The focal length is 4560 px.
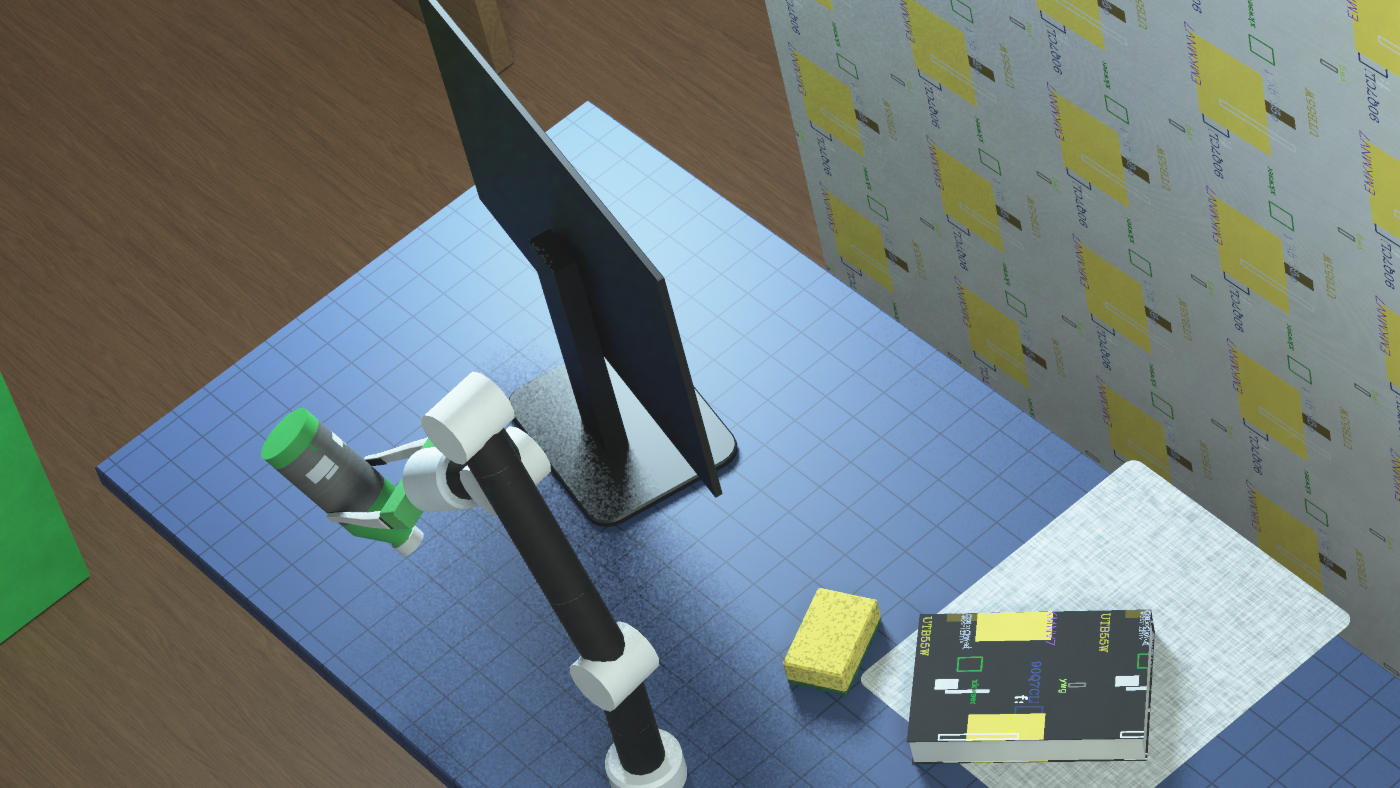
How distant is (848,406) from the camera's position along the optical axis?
4575 millimetres

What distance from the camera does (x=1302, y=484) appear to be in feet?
15.596

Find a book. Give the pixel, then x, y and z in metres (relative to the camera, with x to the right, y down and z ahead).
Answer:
(1032,687), at (0.311, 0.274, 4.258)

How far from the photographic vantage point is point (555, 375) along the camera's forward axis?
4660 mm

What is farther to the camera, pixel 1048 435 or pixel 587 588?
pixel 1048 435

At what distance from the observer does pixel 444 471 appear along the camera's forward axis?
417.0 cm

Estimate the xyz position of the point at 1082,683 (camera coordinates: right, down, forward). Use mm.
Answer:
(357, 270, 4251)

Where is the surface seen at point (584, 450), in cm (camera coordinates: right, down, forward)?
(-11.6, 5.7, 458.5)

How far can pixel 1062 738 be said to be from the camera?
13.823 ft

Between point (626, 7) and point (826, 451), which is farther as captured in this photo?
point (626, 7)

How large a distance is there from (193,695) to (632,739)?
1.459 meters

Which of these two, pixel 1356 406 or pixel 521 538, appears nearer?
pixel 521 538

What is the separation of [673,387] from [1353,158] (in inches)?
26.39

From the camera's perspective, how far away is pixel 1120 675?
4.249m

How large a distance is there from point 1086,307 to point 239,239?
5.162 ft

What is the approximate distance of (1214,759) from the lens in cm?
421.1

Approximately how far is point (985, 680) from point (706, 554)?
0.352 metres

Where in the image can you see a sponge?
(832, 641)

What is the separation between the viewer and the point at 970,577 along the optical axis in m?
4.403
